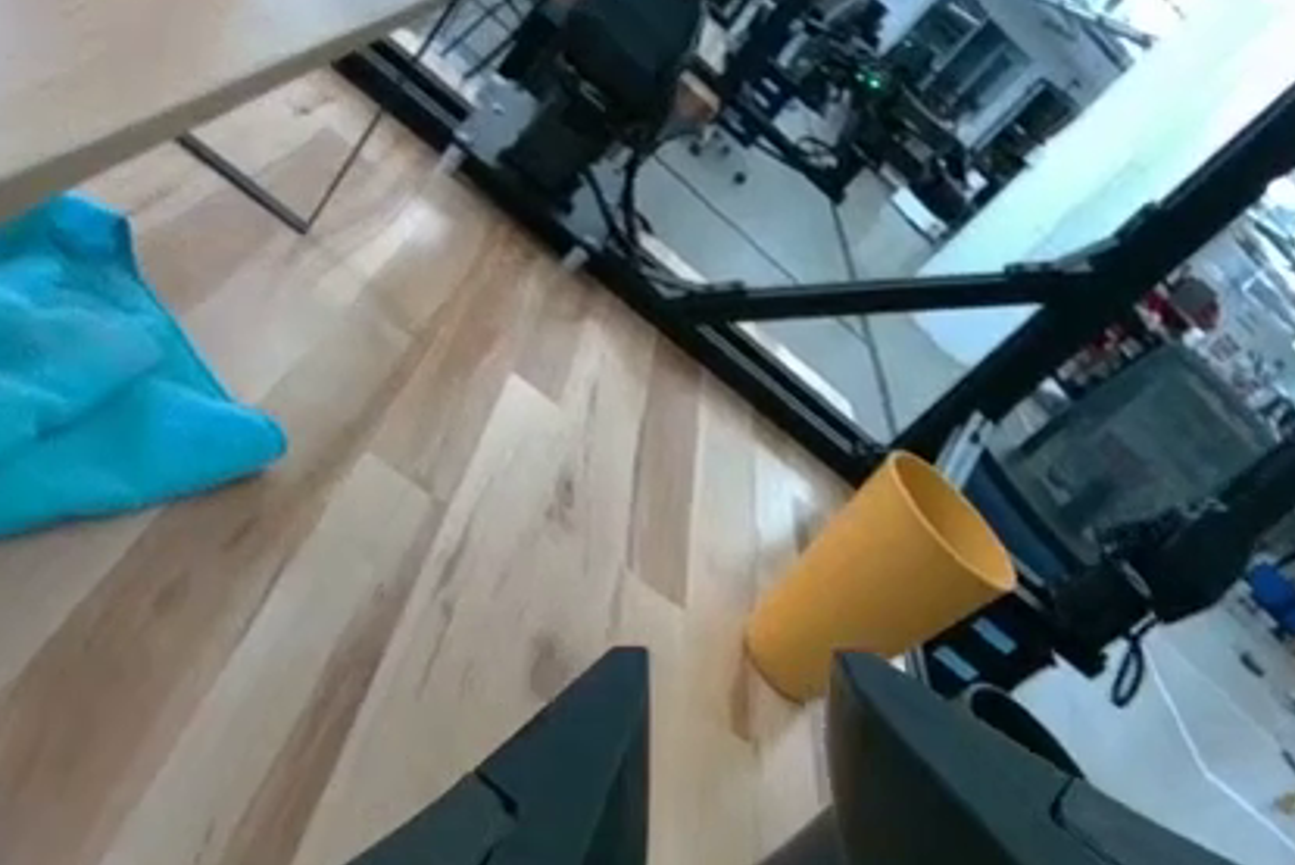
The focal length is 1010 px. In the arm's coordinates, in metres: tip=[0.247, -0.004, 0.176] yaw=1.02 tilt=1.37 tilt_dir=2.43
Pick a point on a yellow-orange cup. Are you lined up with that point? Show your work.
Yellow-orange cup: at (887, 576)
Where the gripper would land if lowered vertically: below the image
Gap right in the image ≈ 0.209 m
Gap up in the image ≈ 0.301 m
Image right, in the arm's axes = (cos(yaw), sin(yaw)) = (cos(1.02), sin(1.02)) = (0.523, 0.852)
Image up, in the arm's axes = (-sin(yaw), cos(yaw)) = (-0.852, 0.523)
Move = gap right · image right + gap up · image up = 0.209 · (0.523, 0.852) + 0.301 · (-0.852, 0.523) = (-0.147, 0.335) m
Target = tip + move = (0.247, -0.004) + (-0.147, 0.335) = (0.100, 0.331) m
Distance to move = √((-0.147)² + 0.335²) = 0.366 m
Lined up (within 0.02 m)? 0.366 ≥ 0.02, so no
